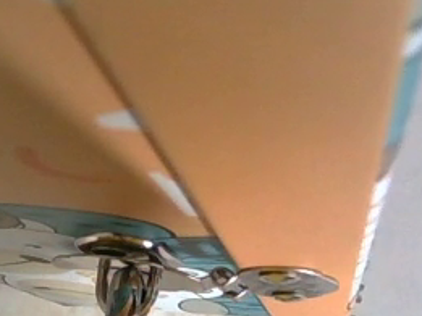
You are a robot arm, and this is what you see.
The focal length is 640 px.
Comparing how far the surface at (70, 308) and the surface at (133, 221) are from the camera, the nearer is the surface at (133, 221).
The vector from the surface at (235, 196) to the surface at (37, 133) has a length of 20 mm.
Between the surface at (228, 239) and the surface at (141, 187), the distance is 16 mm.
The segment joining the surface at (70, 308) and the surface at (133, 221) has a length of 174 mm.
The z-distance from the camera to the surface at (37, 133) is 59 mm.
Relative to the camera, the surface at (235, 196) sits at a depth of 64 mm.
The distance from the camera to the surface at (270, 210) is 67 mm.
